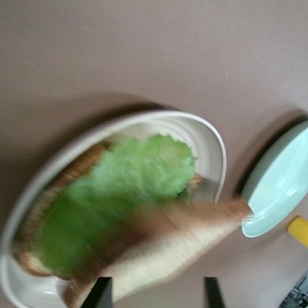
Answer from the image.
Please report the distance between the fingertips and the top slice @ (175, 244). Reply in plain English.
Answer: The distance separating the top slice @ (175, 244) from the fingertips is 3.3 cm.
How much further along its pointing direction must the tool tip go to reach the level of the lettuce @ (118, 188)? Reply in plain English.
Answer: For the fingertips to be even with the lettuce @ (118, 188), the arm must advance 2.8 cm.
teleop check: sideways distance from claw to the lettuce @ (118, 188)? Reply in plain English.
Answer: Measured sideways from the fingers, the position of the lettuce @ (118, 188) is 2.5 cm to the left.
